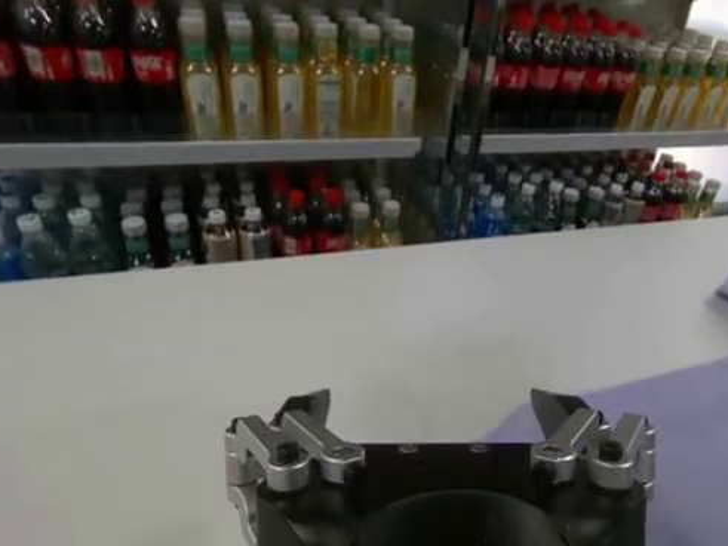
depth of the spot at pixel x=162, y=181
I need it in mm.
The spot at pixel x=162, y=181 lies at roughly 1074 mm from the camera.
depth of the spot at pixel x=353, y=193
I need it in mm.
The spot at pixel x=353, y=193 lies at roughly 1087 mm from the camera.
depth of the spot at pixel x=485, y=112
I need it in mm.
The spot at pixel x=485, y=112 lies at roughly 886 mm from the camera.
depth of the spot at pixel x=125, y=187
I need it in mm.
The spot at pixel x=125, y=187 lies at roughly 1034 mm from the camera.
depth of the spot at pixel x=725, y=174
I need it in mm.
The spot at pixel x=725, y=174 lies at roughly 1998 mm from the camera.
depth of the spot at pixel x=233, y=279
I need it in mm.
The spot at pixel x=233, y=279 lies at roughly 417 mm from the camera.
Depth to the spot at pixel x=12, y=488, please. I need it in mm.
The spot at pixel x=12, y=488 has a depth from the camera of 258 mm.
